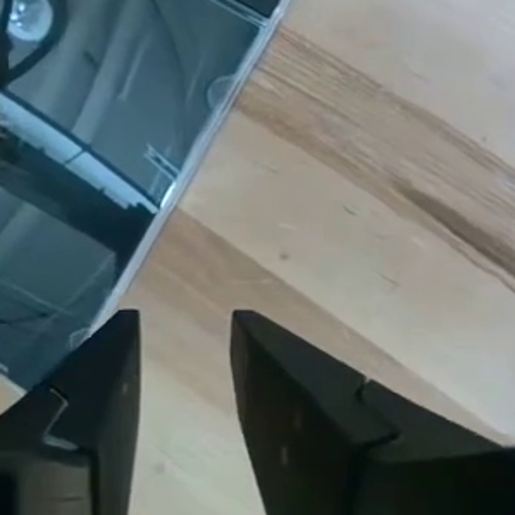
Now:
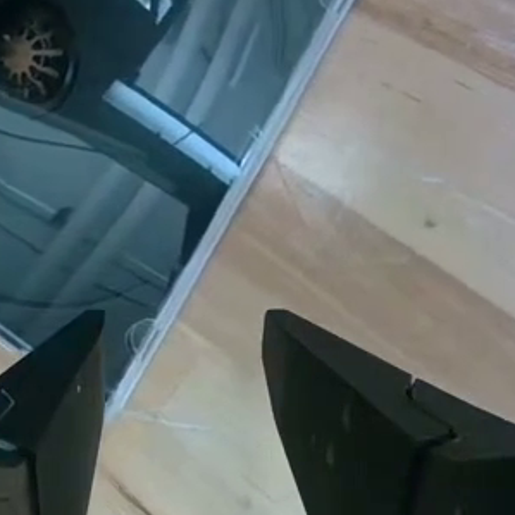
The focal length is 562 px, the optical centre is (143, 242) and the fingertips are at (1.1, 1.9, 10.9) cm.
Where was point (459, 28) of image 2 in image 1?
[298, 125]
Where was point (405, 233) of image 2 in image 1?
[268, 262]
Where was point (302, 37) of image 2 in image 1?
[197, 124]
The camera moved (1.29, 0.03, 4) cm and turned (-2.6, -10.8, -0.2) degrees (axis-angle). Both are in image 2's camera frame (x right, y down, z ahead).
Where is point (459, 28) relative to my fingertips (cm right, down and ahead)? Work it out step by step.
In image 1: (298, 125)
Lens distortion: small
Without the rotation = (298, 125) rotated by (2.6, 10.8, 0.2) degrees = (423, 89)
Disparity in y = 89 - 28 = 61 px
Pixels from centre = 89 - 242 = -153 px
Depth = (focal length * move down - pixels from centre * move ahead) / disparity = (562 * 0.03 - (-153) * 4) / 61 = (16.86 - (-612)) / 61 = 628.86 / 61 = 10.3 cm
Right of the camera = (x - centre x) * depth / focal length = (459 - 143) * 10.3 / 562 = 5.8 cm
Down from the camera = (y - centre y) * depth / focal length = (28 - 242) * 10.3 / 562 = -3.9 cm
Offset = (right, down, depth) - fingertips = (5.8, -3.9, 10.3) - (1.1, 1.9, 10.9) = (4.7, -5.8, -0.6) cm
Between the fingers? no
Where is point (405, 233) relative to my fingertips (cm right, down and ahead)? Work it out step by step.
In image 1: (268, 262)
Lens distortion: small, but the parallax is too slight for a reliable depth
Estimated depth ≈ 11.0 cm
Right of the camera = (x - centre x) * depth / focal length = (405 - 143) * 11.0 / 562 = 5.1 cm
Down from the camera = (y - centre y) * depth / focal length = (233 - 242) * 11.0 / 562 = -0.2 cm
Offset = (right, down, depth) - fingertips = (5.1, -0.2, 11.0) - (1.1, 1.9, 10.9) = (4.0, -2.1, 0.1) cm
Between the fingers? no
